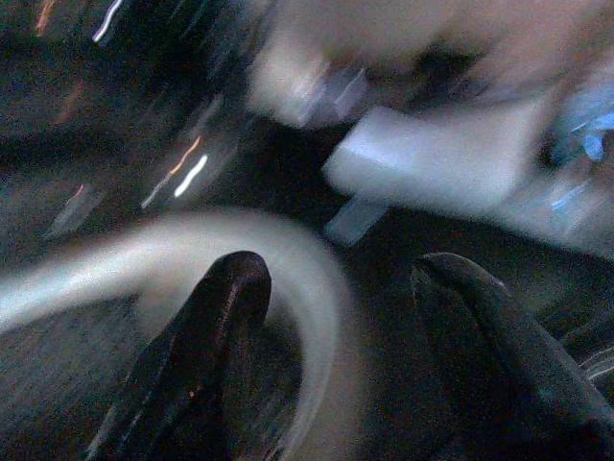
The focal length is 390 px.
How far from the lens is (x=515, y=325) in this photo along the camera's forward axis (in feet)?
0.215

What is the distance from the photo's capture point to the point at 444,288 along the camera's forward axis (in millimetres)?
83

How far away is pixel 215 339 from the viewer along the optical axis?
66 millimetres

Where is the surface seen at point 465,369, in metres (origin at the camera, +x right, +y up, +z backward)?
(0.030, -0.026, -0.074)

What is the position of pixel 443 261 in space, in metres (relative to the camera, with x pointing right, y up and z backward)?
(0.031, -0.006, -0.089)

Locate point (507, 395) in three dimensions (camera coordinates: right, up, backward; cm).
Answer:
(3.1, -2.5, -6.1)

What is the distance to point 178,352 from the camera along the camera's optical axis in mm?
64

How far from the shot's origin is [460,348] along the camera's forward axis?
0.077 metres

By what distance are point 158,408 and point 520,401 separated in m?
0.054

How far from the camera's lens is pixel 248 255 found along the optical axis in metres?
0.096

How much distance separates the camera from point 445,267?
0.283ft

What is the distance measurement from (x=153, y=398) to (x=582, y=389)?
0.064 m

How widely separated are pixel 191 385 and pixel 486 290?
0.055 m

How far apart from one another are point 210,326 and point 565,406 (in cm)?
5.7

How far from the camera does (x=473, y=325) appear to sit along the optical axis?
70 millimetres

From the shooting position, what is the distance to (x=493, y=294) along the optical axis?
72 mm
